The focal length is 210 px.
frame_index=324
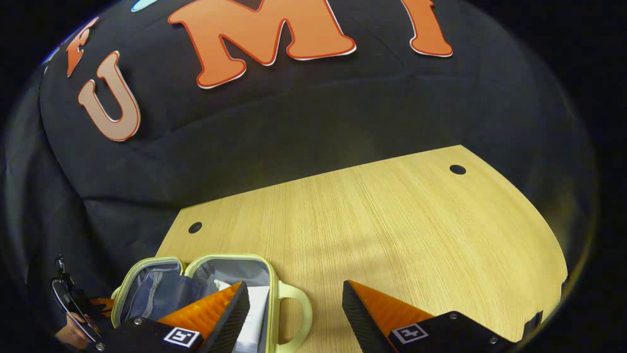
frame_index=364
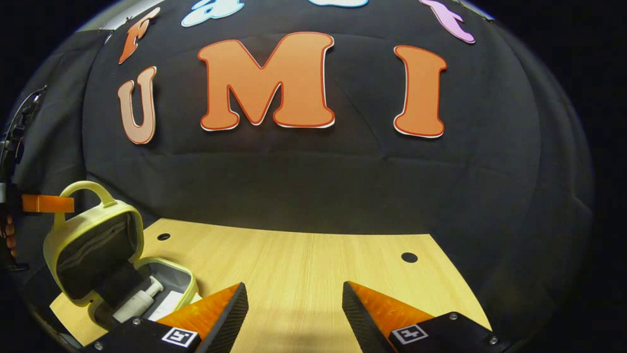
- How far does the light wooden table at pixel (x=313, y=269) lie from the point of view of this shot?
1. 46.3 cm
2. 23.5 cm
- 1.
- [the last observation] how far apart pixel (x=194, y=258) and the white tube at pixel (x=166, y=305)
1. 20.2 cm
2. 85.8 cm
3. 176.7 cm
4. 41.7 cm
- 1.
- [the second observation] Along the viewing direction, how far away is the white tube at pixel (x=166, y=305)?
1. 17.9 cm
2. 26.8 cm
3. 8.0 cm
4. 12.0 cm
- 2.
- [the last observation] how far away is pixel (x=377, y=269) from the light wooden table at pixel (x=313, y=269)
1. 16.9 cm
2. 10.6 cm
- 1.
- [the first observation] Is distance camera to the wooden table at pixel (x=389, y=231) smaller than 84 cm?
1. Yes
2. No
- 1.
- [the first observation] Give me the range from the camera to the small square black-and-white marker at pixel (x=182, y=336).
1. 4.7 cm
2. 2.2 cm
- 1.
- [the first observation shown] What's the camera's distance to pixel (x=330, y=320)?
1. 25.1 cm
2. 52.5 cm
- 1.
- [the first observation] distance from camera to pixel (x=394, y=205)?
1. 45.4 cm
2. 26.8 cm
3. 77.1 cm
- 1.
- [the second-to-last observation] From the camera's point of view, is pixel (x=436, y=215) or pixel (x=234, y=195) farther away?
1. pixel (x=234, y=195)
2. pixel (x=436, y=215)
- 1.
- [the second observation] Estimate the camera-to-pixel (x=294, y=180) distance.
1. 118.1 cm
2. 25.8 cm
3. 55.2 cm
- 3.
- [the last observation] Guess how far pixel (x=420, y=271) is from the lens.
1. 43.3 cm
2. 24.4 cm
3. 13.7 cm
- 1.
